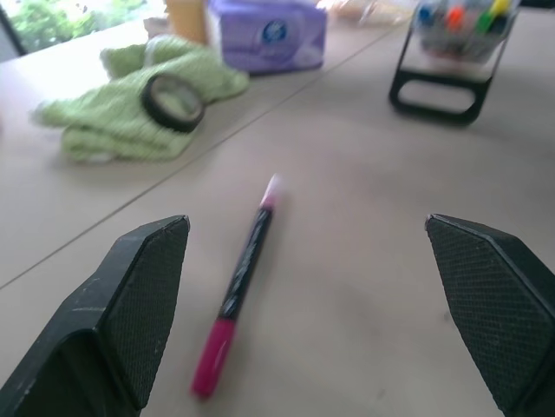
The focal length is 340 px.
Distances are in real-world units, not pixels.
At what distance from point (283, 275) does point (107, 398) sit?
0.13 m

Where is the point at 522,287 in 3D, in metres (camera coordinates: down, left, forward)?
(0.014, -0.046, 0.063)

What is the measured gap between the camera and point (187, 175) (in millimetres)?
254

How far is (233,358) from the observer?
0.15m

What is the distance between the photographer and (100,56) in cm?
32.6

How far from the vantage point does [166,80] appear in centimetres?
28.0

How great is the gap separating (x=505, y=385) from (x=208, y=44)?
405 mm

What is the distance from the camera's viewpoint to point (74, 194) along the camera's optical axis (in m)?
0.24

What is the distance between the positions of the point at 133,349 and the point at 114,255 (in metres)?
0.02

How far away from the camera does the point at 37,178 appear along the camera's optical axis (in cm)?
25.7

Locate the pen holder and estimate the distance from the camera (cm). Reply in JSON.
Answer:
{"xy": [454, 52], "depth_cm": 27.6}

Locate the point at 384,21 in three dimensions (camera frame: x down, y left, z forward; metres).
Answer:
(-0.275, -0.156, 0.490)

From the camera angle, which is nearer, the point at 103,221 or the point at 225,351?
the point at 225,351

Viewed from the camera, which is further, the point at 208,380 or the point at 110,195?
the point at 110,195

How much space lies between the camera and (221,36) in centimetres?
32.9

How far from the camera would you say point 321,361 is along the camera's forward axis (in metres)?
0.15

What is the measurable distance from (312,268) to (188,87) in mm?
195

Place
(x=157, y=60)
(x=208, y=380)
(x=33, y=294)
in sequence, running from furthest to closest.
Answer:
(x=157, y=60), (x=33, y=294), (x=208, y=380)
